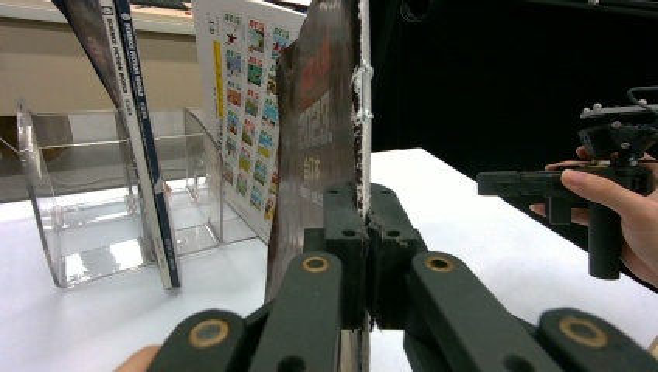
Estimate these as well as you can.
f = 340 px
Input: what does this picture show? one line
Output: A gripper's view of a thin book or magazine held in its jaws by a clear rack on a white table, with someone's hand holding a black device at right.
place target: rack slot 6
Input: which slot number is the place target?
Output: slot 6
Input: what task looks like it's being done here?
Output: Handling magazines or thin books around a clear rack, probably to file them in it.
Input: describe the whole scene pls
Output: A dark gripper is closed on a thin, dark-covered book or magazine above a white tabletop. To the left is a clear plastic rack with thin magazines standing in it, and a sheet or cover with rows of small colorful pictures is behind the held item. On the right, a hand holds a black handheld device against a dark background.
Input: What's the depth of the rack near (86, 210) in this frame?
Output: 41.6 cm.
